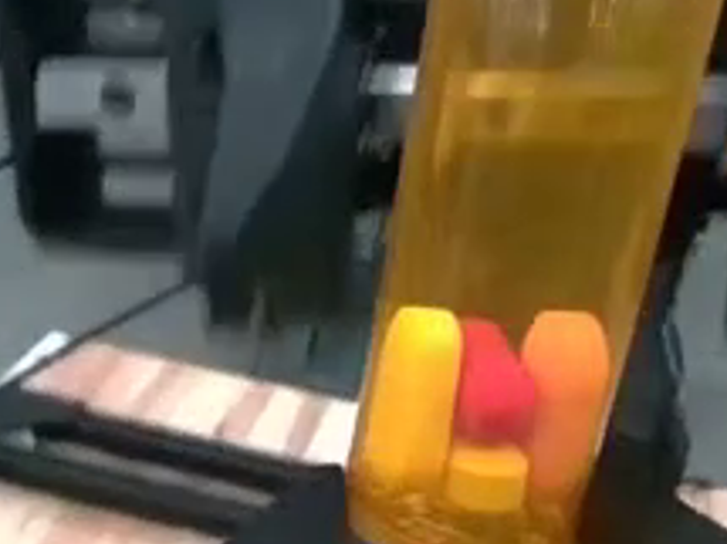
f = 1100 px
Operator: What is the depth value of the point at (400, 21)?
Robot: Around 0.160 m
Operator: I want to know how far the point at (542, 207) is from the camera.
Robot: Around 0.094 m
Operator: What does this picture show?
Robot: It shows a close-up of a transparent amber container with yellow, red and orange pieces visible at its lower end, in front of dark equipment.
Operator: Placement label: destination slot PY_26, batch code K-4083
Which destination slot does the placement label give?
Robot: The label gives destination slot PY_26.
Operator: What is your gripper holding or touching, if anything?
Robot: Unclear; no gripper fingers can be made out for certain.
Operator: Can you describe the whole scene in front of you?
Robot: A see-through amber cylinder fills much of the right side, with several brightly coloured pieces near its bottom. Behind it are blurry black and grey mechanical-looking parts. At the lower left, there is a strip with pinkish-brown and pale bands beside some dark bars.
Operator: Let me know whether the point at (120, 383) is farther from the camera than 1.9 m.
Robot: No
